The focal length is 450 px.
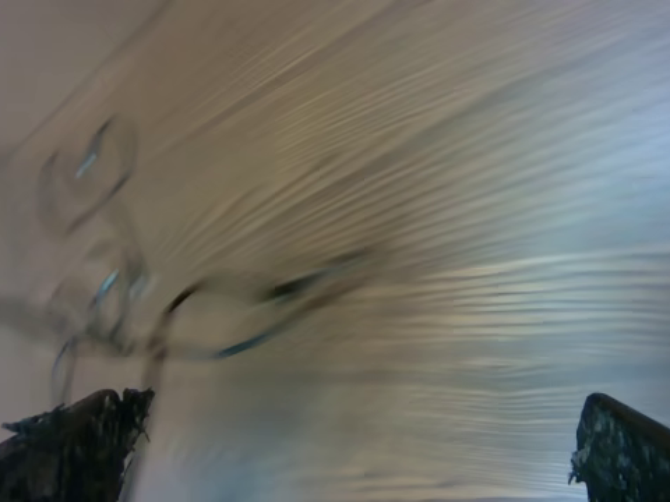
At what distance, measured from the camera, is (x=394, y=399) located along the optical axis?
37.0 centimetres

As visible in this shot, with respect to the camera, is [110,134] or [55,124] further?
[55,124]

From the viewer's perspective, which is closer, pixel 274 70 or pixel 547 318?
pixel 547 318

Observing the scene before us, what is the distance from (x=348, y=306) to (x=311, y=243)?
66 mm

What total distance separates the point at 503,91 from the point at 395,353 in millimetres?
212

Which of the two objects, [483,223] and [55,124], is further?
[55,124]

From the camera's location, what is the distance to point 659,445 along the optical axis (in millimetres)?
69

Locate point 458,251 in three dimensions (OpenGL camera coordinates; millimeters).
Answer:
(90, -1, -325)

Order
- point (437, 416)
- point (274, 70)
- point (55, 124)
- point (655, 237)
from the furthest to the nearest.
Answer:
point (55, 124) > point (274, 70) > point (437, 416) > point (655, 237)

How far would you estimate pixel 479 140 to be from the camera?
1.009ft

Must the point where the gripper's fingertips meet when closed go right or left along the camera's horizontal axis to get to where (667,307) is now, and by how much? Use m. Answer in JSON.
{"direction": "right", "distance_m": 0.187}

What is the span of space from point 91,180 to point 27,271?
0.965ft

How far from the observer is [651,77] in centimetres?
24.3

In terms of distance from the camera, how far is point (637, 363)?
0.260 metres

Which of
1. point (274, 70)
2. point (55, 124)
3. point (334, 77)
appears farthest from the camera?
point (55, 124)

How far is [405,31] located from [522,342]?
24.1 centimetres

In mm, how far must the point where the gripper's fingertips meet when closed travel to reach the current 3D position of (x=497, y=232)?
241

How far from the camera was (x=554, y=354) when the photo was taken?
289mm

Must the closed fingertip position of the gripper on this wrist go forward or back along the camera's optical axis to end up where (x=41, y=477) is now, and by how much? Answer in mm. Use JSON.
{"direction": "back", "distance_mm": 25}

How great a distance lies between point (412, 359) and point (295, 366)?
0.131 meters

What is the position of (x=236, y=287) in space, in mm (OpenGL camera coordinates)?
(-102, -39, -479)

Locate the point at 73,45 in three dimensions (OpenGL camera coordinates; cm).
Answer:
(-31.9, 25.2, -56.7)

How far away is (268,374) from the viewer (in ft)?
1.513

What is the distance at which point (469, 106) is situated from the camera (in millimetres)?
310

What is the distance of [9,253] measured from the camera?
2.830ft

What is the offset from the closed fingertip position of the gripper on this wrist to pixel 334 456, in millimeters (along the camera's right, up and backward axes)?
(-5, -155, -322)

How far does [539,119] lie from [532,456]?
0.228m
